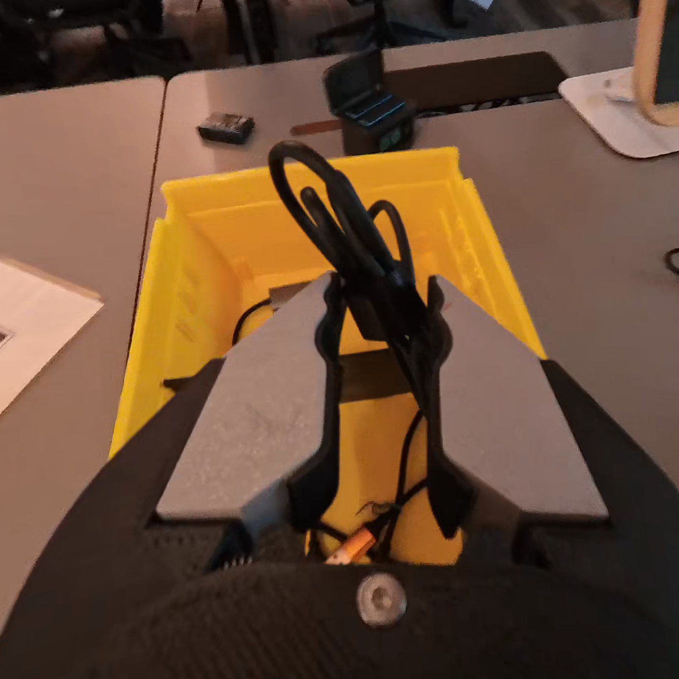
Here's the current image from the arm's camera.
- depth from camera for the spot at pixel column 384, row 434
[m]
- approx. 0.290 metres
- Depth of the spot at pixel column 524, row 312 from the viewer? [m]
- approx. 0.212 metres
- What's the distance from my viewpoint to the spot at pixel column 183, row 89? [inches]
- approx. 21.5 inches
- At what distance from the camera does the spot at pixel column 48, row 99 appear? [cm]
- approx. 56.0 centimetres
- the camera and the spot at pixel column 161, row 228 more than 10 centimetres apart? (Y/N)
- Y
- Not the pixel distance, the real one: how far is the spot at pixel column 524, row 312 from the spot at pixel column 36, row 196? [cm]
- approx. 50.9 centimetres
